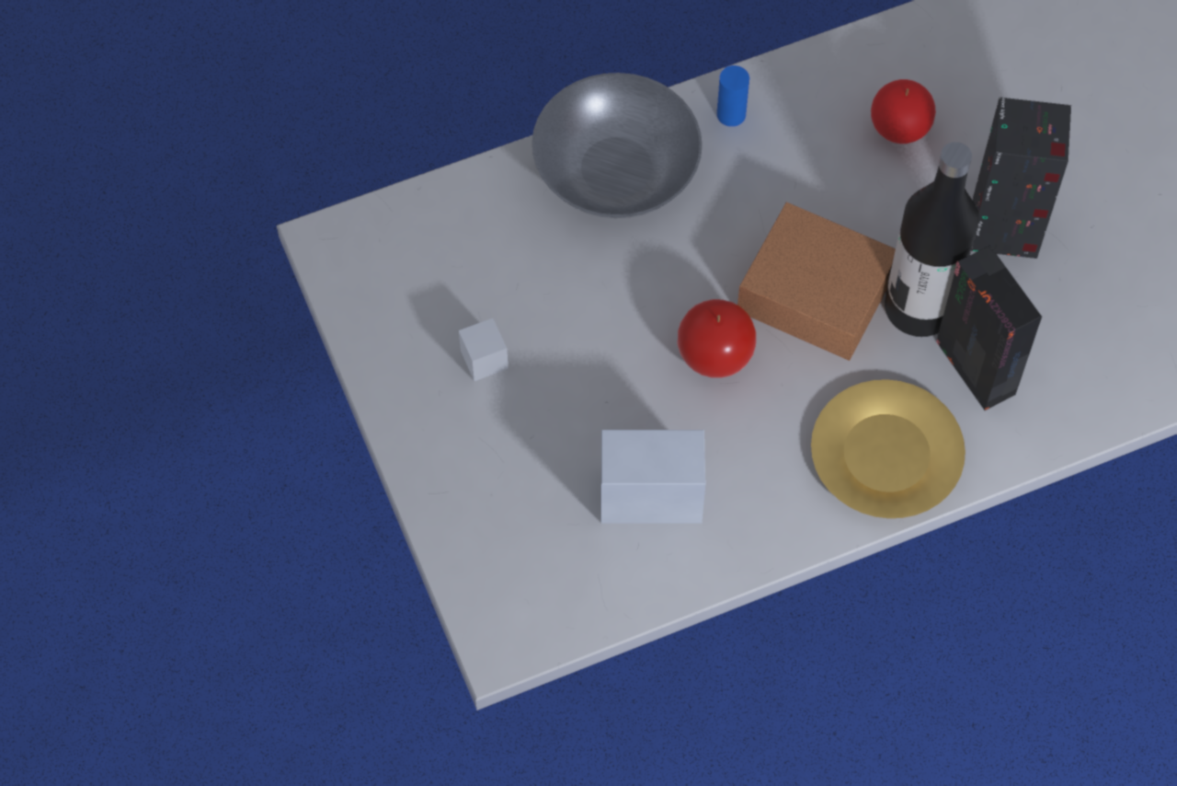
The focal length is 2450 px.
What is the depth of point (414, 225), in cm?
269.1
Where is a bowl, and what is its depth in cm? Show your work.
Position in the image: (617, 144)
Opposite edges: (532, 145), (702, 145)
Apparent size = 702 − 532 = 170 px
True size ≈ 18.5 cm
Depth = focal length × true size / apparent size = 2450 × 18.5 / 170 = 266.6 cm
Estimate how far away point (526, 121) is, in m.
3.535
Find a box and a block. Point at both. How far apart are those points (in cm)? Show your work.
Box: at (653, 476), depth ≈ 244.6 cm
Block: at (484, 349), depth ≈ 256.8 cm
Difference in the image plane ≈ 21.6 cm
Depth difference = 256.8 − 244.6 = 12.2 cm
Distance = √(difference in the image plane² + depth difference²) = √(21.6² + 12.2²) = 24.8 cm
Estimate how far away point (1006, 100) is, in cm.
252.6
